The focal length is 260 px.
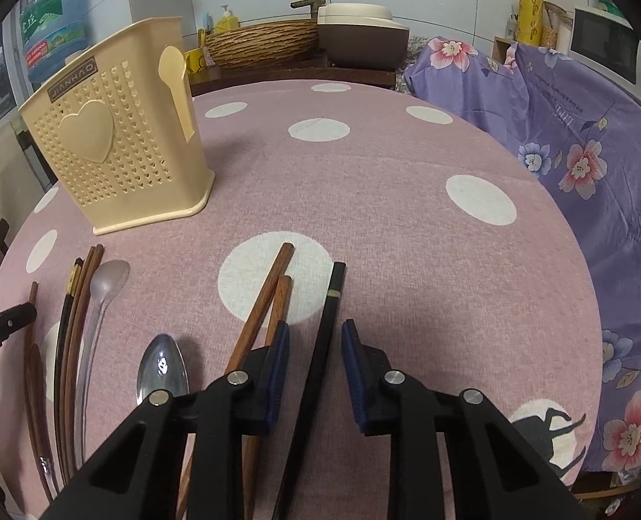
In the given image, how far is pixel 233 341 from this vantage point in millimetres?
129

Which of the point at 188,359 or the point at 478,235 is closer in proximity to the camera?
the point at 188,359

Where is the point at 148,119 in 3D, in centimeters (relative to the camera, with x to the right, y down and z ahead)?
(-10.8, -9.0, 12.3)

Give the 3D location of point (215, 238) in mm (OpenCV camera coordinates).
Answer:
(-74, -15, 175)

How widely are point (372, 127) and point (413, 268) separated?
206 millimetres

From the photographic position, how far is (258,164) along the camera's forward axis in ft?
0.767

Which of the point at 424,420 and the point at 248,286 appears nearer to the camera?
the point at 424,420

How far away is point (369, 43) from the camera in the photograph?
457 millimetres

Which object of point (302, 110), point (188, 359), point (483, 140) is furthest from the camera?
point (302, 110)

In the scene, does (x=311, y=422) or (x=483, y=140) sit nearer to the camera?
(x=311, y=422)

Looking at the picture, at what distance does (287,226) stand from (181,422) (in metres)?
0.142

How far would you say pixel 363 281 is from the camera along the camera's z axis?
0.150m

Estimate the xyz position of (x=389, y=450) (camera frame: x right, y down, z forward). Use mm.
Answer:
(31, 85, 93)

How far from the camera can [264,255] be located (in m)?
0.164

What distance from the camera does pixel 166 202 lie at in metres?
0.181

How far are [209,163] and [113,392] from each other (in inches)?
8.98

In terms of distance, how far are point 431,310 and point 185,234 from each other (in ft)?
0.578

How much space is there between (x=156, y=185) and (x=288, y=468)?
0.201 m

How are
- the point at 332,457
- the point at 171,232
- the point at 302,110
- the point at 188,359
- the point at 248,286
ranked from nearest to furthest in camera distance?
1. the point at 332,457
2. the point at 188,359
3. the point at 248,286
4. the point at 171,232
5. the point at 302,110

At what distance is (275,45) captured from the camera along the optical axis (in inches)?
21.07

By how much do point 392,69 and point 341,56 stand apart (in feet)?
0.443

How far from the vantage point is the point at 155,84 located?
0.356 feet

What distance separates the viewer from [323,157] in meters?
0.236
